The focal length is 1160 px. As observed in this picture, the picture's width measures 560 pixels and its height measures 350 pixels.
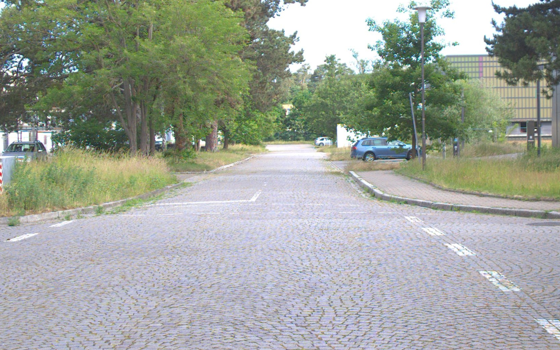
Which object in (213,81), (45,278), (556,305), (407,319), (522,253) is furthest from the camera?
(213,81)

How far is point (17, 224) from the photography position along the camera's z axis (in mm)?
20059

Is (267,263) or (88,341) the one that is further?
(267,263)

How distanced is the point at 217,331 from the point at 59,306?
212 cm

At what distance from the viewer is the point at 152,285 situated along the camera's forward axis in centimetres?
1133

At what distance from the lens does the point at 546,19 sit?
37.9 m

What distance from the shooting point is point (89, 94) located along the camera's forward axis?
52351 mm

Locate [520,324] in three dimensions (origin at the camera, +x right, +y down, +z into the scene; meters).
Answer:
(1.85, 1.14, 8.99)

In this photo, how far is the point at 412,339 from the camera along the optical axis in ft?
27.5

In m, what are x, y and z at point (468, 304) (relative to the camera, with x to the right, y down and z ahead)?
(1.61, 1.10, 9.95)

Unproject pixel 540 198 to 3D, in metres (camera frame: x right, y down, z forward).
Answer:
(5.65, 0.51, 25.23)

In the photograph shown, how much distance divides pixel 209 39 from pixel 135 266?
123 feet

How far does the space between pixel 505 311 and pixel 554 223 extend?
30.9ft

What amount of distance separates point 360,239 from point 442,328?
723 centimetres

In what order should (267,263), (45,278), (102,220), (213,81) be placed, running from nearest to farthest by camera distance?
(45,278) < (267,263) < (102,220) < (213,81)

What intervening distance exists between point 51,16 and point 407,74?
15.8 meters

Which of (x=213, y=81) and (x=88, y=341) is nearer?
(x=88, y=341)

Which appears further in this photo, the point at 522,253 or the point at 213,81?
the point at 213,81

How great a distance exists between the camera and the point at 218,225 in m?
18.7

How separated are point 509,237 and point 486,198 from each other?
10096 millimetres

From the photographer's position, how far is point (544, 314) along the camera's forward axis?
9.51 meters

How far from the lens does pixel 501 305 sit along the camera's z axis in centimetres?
985

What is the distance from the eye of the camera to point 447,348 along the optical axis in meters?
8.04
